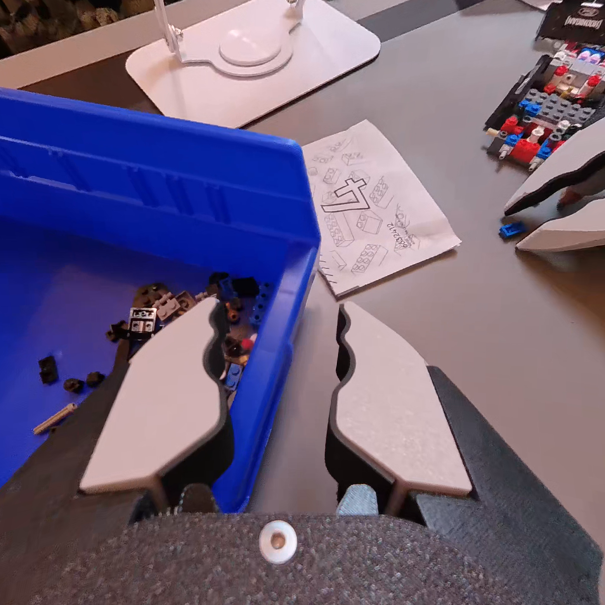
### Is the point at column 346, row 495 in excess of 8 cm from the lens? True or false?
false

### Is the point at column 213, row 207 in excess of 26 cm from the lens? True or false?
false

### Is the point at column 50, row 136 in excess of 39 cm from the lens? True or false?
false

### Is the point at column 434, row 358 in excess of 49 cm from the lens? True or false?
false

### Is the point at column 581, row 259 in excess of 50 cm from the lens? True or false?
false

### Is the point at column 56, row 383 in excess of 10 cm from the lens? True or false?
true

